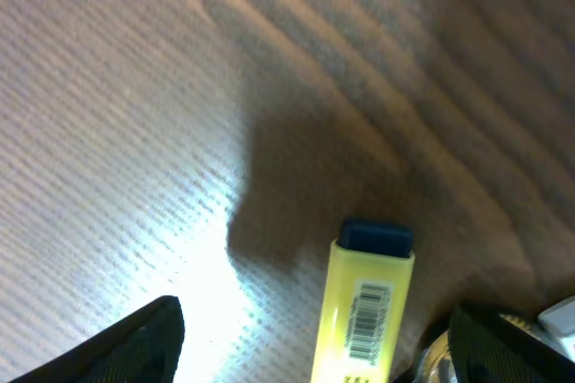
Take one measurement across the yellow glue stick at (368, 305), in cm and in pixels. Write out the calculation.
Physical size ≈ 2.5 cm
Opposite edges: (322, 299), (402, 311)
Size in pixels = √((402 - 322)² + (311 - 299)²) = 81 px
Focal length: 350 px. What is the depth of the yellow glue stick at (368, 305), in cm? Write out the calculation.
Depth = focal length · physical size / size in pixels = 350 · 2.5 / 81 = 10.8 cm
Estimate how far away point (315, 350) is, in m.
0.13
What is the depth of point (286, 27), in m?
0.11
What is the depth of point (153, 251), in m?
0.12
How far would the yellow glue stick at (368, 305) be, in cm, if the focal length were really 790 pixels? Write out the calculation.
Depth = focal length · physical size / size in pixels = 790 · 2.5 / 81 = 24.4 cm
